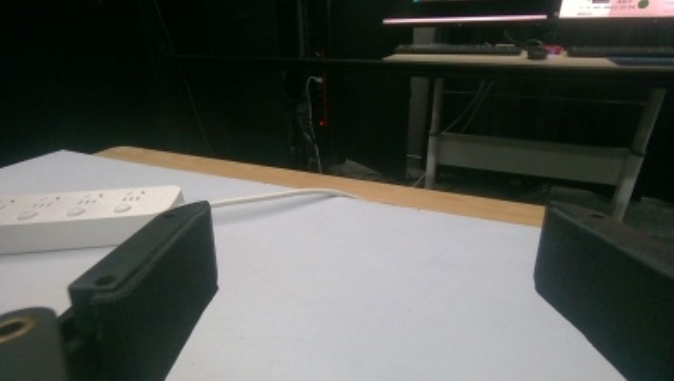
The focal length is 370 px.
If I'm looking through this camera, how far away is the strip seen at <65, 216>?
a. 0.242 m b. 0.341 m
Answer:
b. 0.341 m
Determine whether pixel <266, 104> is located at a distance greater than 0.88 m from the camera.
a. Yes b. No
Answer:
a. Yes
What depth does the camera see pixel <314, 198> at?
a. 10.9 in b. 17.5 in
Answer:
b. 17.5 in
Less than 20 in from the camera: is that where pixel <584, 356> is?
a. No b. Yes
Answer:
b. Yes
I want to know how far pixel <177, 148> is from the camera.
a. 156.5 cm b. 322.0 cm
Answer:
a. 156.5 cm
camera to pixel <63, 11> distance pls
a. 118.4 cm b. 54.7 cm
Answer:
a. 118.4 cm
